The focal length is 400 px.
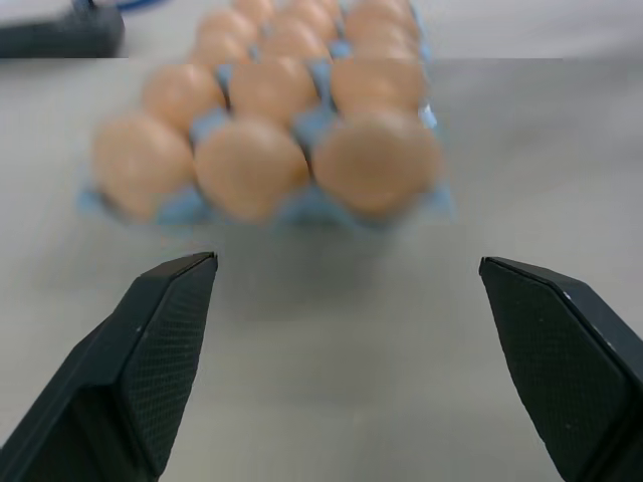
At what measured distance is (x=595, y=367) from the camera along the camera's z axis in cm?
6.2

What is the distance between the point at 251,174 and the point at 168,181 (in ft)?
0.122

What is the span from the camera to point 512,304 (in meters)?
0.087

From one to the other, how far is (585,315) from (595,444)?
2.0cm

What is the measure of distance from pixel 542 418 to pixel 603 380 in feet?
0.058

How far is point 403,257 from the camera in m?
0.151

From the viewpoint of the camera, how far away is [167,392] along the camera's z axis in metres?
0.069

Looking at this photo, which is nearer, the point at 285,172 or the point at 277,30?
the point at 285,172

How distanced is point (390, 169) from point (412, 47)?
3.99 inches

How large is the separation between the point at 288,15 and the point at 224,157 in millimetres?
123

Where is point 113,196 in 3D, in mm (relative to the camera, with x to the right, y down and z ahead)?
(-79, -18, 149)

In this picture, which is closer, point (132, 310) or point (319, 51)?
point (132, 310)

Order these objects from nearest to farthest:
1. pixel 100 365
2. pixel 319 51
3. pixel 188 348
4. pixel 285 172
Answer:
pixel 100 365, pixel 188 348, pixel 285 172, pixel 319 51

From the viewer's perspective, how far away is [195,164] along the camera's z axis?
0.477 feet

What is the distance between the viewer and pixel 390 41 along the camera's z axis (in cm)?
18.6

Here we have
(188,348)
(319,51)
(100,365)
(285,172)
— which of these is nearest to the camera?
(100,365)

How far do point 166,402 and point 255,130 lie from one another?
9.2 cm

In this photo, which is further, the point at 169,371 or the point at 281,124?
the point at 281,124

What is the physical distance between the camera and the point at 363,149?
121 millimetres

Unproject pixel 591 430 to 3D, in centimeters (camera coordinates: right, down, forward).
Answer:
(4.3, 3.0, 6.2)

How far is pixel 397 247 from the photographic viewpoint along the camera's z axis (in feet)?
0.508

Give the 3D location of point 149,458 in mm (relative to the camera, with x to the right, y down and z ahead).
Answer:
(-28, 35, 63)

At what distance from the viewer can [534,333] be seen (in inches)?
3.07
